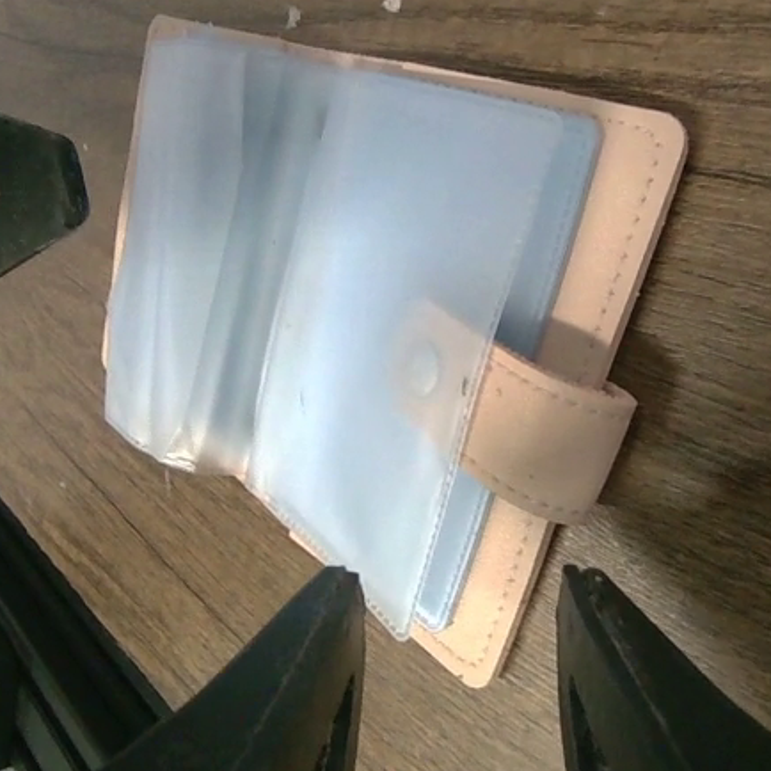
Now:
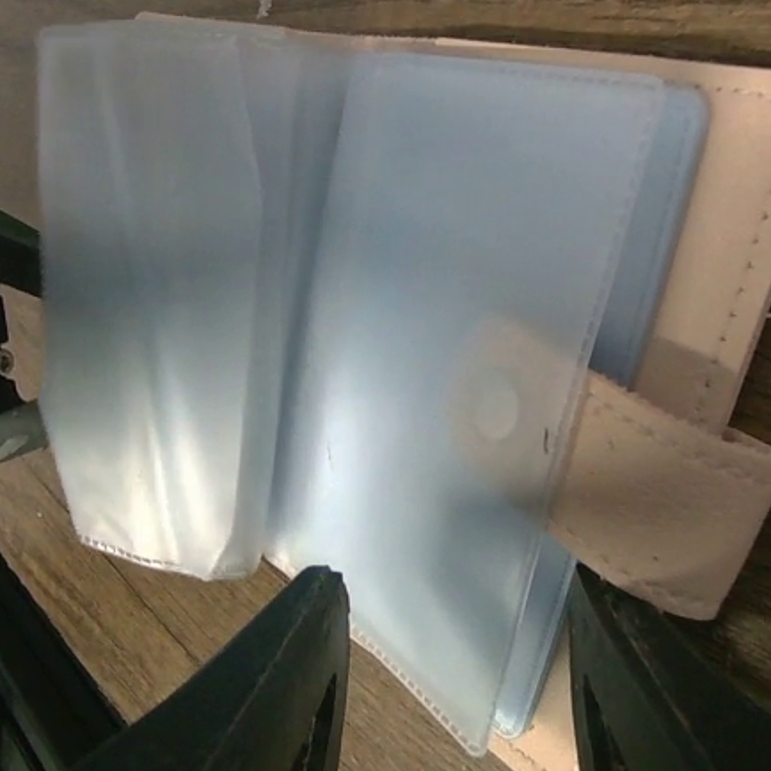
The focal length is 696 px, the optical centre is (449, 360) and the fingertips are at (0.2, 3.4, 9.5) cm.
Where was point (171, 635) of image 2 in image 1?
[190, 590]
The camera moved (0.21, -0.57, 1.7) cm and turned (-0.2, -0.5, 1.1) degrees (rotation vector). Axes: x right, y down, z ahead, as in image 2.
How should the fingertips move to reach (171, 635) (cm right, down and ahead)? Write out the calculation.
Match in image 1: (190, 590)
Lens distortion: small
Without the rotation = (190, 590) rotated by (0.2, 0.5, -1.1) degrees = (202, 591)
Shift in y = 591 − 635 = -44 px
Pixels from centre = 591 − 360 = 231 px
Depth = (focal length × move down − pixels from centre × move ahead) ÷ shift = (696 × (-0.57) − 231 × 1.7) ÷ (-44) = (-396.72 − 392.7) ÷ (-44) = -789.42 ÷ (-44) = 17.9 cm
Right of the camera = (x − centre x) × depth ÷ focal length = (171 − 449) × 17.9 ÷ 696 = -7.1 cm
Down from the camera = (y − centre y) × depth ÷ focal length = (635 − 360) × 17.9 ÷ 696 = 7.1 cm
From the fingertips = (right, down, depth) − fingertips = (-7.1, 7.1, 17.9) − (0.2, 3.4, 9.5) = (-7.3, 3.7, 8.4) cm
Between the fingers? no
